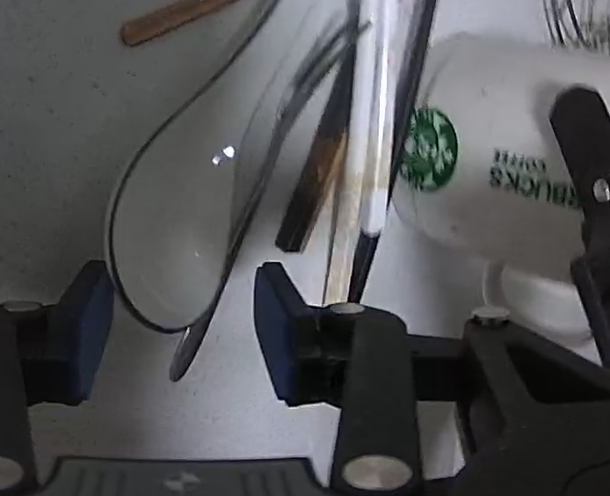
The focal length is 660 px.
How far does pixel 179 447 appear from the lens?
0.721ft

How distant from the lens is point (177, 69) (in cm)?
17.1

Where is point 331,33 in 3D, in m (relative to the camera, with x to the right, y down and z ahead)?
(0.010, -0.070, 0.210)

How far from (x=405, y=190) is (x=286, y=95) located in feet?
0.249

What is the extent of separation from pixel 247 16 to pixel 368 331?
0.376 feet

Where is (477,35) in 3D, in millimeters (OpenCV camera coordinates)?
(74, -84, 258)

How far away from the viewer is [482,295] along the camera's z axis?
1.118ft

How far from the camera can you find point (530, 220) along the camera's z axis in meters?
0.219

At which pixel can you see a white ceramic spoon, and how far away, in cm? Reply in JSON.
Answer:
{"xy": [178, 207], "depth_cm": 18.6}

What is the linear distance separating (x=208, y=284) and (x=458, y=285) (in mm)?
169

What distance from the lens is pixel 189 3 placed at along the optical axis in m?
0.166

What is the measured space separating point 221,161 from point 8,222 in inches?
2.64

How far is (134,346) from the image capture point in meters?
0.191

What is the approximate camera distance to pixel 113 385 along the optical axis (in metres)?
0.190

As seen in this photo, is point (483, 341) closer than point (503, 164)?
Yes

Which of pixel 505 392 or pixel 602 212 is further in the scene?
pixel 602 212

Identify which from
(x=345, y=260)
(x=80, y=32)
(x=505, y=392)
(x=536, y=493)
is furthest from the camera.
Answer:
(x=345, y=260)

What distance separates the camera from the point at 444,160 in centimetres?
23.9
